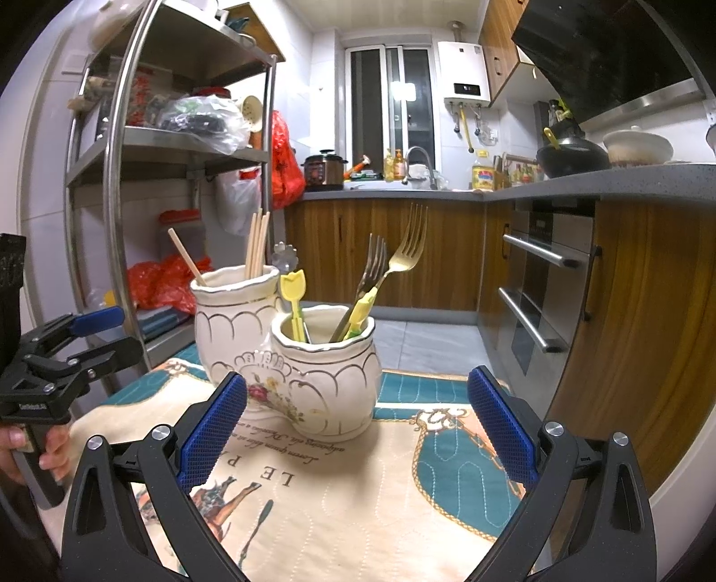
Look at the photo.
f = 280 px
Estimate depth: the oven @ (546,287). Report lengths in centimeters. 62.2
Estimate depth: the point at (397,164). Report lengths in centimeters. 191.8
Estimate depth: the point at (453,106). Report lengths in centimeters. 161.5
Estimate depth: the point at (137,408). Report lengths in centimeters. 21.2
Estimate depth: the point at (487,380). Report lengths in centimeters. 9.3
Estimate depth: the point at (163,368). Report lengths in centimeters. 29.2
